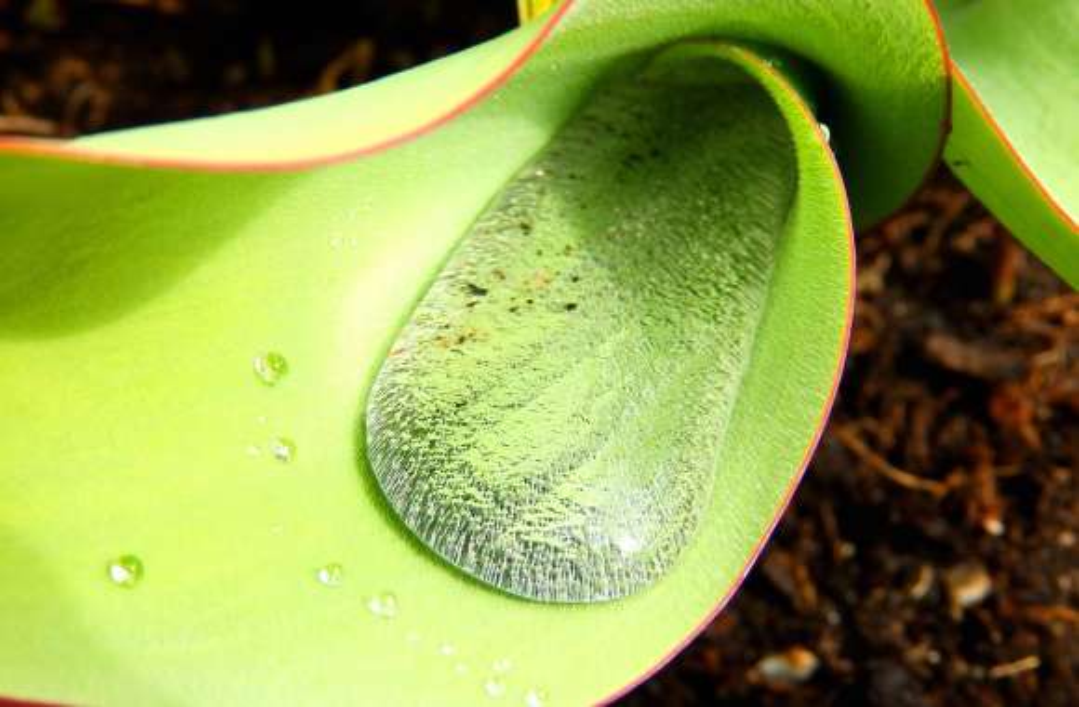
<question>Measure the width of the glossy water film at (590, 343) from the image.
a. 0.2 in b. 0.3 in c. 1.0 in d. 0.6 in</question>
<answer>c</answer>
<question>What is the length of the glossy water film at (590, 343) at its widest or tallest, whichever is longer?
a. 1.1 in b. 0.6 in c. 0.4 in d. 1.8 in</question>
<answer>d</answer>
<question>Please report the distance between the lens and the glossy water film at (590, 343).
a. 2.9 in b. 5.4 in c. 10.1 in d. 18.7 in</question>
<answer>b</answer>
